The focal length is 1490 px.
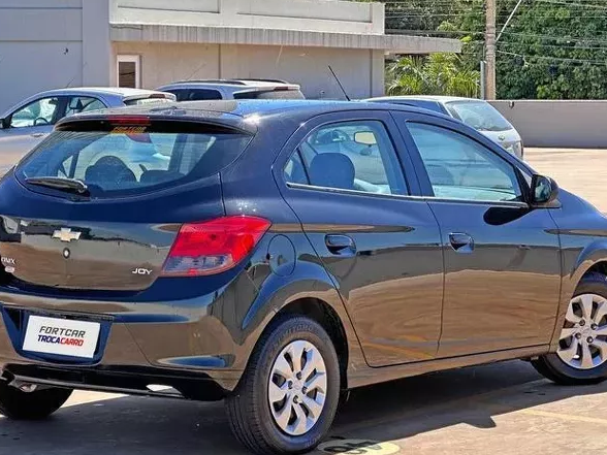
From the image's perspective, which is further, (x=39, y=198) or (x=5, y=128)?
(x=5, y=128)

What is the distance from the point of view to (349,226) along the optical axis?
6.98 m

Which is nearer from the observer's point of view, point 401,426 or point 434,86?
point 401,426

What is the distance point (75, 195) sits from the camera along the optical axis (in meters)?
6.75

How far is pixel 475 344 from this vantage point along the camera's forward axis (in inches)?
302

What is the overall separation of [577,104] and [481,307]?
35.6 m

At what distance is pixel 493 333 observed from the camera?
777cm

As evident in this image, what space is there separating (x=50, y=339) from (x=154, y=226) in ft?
2.35

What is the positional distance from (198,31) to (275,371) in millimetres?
26053

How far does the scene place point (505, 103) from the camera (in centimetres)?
4389

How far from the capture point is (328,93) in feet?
125

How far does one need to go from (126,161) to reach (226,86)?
16.3 meters

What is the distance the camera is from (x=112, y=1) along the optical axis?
30206mm

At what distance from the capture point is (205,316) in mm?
6356

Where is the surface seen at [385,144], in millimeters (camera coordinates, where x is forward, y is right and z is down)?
(7461, 411, -414)

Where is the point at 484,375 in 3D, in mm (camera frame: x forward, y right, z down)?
(8872, 1080, 880)

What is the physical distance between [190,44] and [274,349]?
1064 inches

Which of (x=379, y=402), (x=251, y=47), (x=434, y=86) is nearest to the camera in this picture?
(x=379, y=402)

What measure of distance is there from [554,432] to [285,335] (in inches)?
62.3

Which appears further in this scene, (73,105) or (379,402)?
(73,105)

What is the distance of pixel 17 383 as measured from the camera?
22.5 feet

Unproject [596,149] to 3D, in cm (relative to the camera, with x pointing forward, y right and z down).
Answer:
(4131, 811, -217)

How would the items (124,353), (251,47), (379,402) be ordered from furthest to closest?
(251,47)
(379,402)
(124,353)
